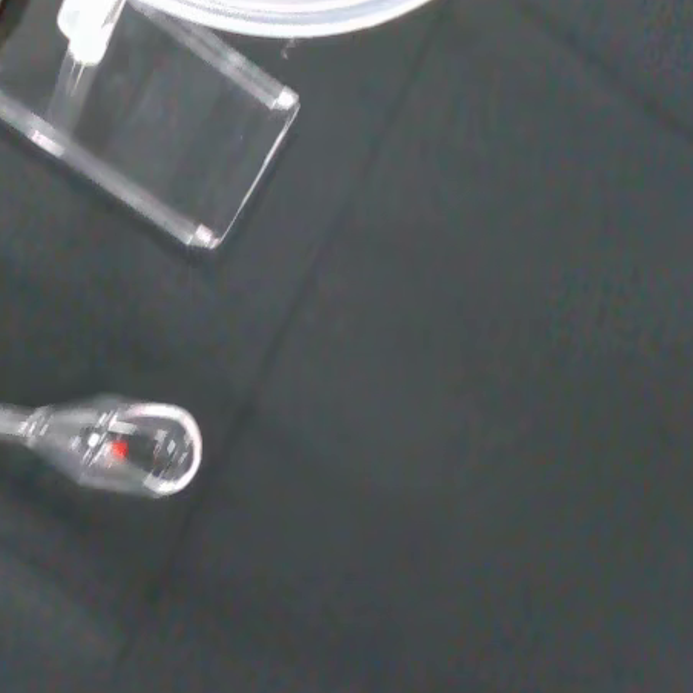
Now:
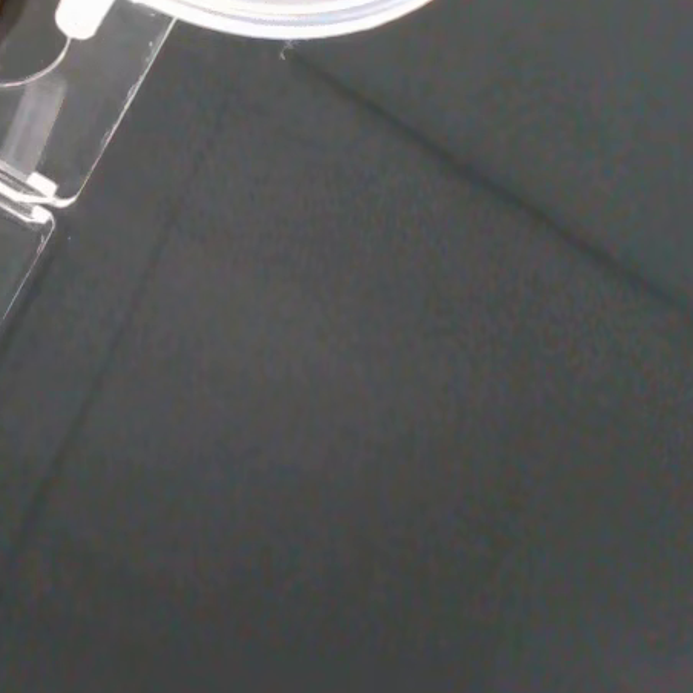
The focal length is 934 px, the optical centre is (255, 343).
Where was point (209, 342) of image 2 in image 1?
[423, 228]
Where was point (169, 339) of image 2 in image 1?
[389, 220]
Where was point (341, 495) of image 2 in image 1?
[533, 378]
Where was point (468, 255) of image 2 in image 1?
[654, 179]
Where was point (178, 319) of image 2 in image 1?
[398, 204]
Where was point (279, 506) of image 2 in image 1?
[480, 379]
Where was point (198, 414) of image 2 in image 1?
[412, 289]
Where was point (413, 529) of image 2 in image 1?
[596, 417]
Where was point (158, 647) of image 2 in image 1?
[374, 481]
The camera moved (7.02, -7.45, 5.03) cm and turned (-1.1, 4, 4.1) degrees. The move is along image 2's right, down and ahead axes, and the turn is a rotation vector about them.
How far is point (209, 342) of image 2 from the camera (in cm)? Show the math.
Same point in image 1: (423, 228)
Lens distortion: small
With the camera's turn undone = (423, 228) rotated by (1.1, -4, -4.1) degrees = (348, 202)
Shift in y = 202 - 342 = -140 px
Pixels from centre = 202 - 343 = -141 px
Depth = (focal length × move down - pixels from centre × move ahead) / shift = (934 × (-7.45) - (-141) × 5.03) / (-140) = (-6958.3 - (-709.23)) / (-140) = -6249.07 / (-140) = 44.6 cm
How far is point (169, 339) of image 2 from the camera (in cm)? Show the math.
Same point in image 1: (389, 220)
Lens distortion: small
With the camera's turn undone = (389, 220) rotated by (1.1, -4, -4.1) degrees = (314, 196)
Shift in x = 314 - 169 = 145 px
Pixels from centre = 314 - 255 = 59 px
Depth = (focal length × move right - pixels from centre × move ahead) / shift = (934 × 7.02 - 59 × 5.03) / 145 = (6556.68 - 296.77) / 145 = 6259.91 / 145 = 43.2 cm
